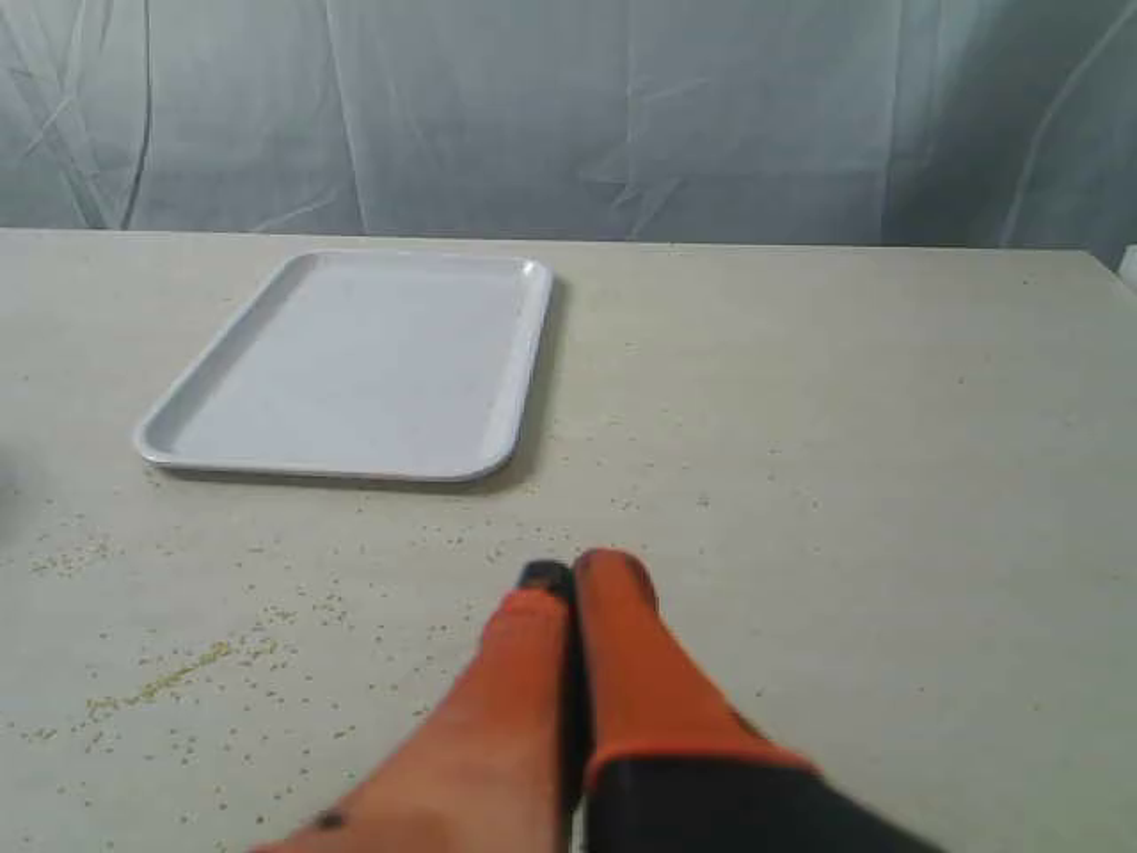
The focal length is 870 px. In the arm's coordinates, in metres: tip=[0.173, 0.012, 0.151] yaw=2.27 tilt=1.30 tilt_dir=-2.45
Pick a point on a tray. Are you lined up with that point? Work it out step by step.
Tray: pixel (357, 365)
Where the gripper would land if lowered straight down: below the picture
Offset right in the picture ~ -0.114 m
Offset up in the picture ~ 0.354 m
Picture right, in the arm's axes = (cos(yaw), sin(yaw)) = (cos(2.27), sin(2.27)) = (-0.644, 0.765)
Picture up, in the arm's axes = (-sin(yaw), cos(yaw)) = (-0.765, -0.644)
Move = offset right * picture right + offset up * picture up = -0.114 * (-0.644, 0.765) + 0.354 * (-0.765, -0.644) = (-0.197, -0.315) m
Target = tip + move = (0.173, 0.012) + (-0.197, -0.315) = (-0.024, -0.303) m
Distance to move = sqrt((-0.197)**2 + (-0.315)**2) = 0.372 m
Lined up (within 0.02 m)? 0.372 >= 0.02, so no
